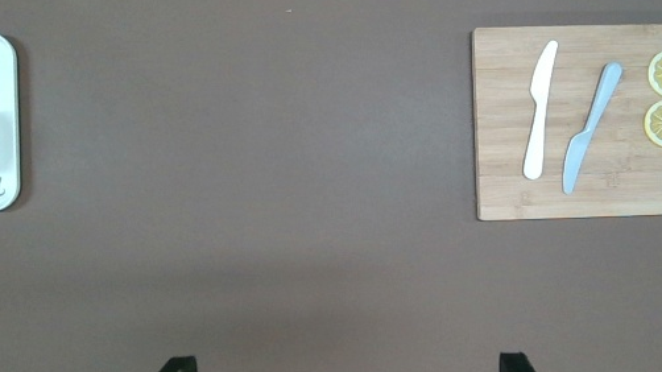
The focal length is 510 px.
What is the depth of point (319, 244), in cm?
63.3
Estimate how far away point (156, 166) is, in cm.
62.9
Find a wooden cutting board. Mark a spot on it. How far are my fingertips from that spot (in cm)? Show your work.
Where the fingertips would meet: pixel (349, 363), depth ~ 16.4 cm
Wooden cutting board: pixel (605, 120), depth ~ 63.2 cm
Forward = object depth - fingertip depth = 63.2 - 16.4 = 46.8 cm
Right of the fingertips ~ 28.8 cm
Down from the fingertips ~ -13.0 cm
Straight-line distance = sqrt(forward**2 + right**2 + down**2) = sqrt(46.8**2 + 28.8**2 + (-13.0)**2) = 56.5 cm
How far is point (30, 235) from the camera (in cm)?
62.4
